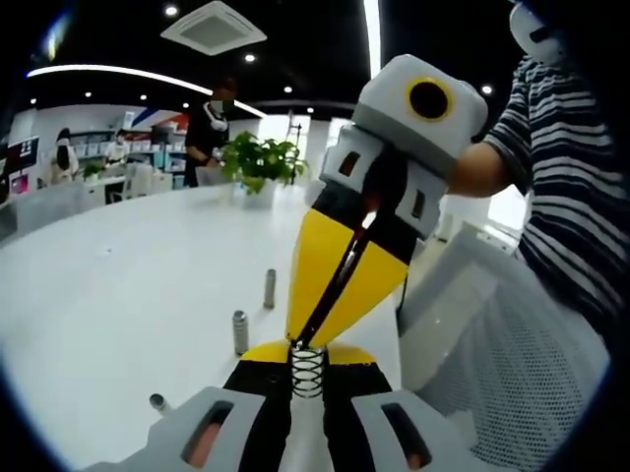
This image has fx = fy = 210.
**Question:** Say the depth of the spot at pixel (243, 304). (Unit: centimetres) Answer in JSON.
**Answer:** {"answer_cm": 27.5}

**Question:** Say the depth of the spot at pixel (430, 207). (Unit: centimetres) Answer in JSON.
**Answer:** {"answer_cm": 10.5}

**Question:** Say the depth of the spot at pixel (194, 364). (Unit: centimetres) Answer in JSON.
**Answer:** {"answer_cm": 16.3}

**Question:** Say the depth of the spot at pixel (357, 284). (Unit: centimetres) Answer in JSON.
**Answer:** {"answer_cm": 8.4}

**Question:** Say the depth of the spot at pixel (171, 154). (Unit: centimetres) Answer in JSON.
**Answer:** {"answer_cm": 351.9}

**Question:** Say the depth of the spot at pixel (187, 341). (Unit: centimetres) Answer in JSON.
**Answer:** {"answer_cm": 18.7}

